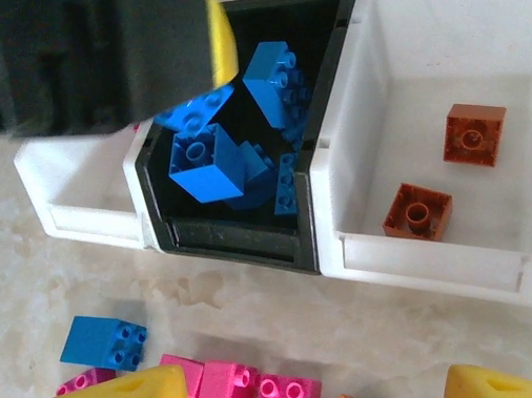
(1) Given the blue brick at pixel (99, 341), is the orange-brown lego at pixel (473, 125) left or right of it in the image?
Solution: right
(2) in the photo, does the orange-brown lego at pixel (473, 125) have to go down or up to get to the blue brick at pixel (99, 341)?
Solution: down
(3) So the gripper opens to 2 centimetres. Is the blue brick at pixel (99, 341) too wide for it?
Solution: yes
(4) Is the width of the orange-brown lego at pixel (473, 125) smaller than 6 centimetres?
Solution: yes
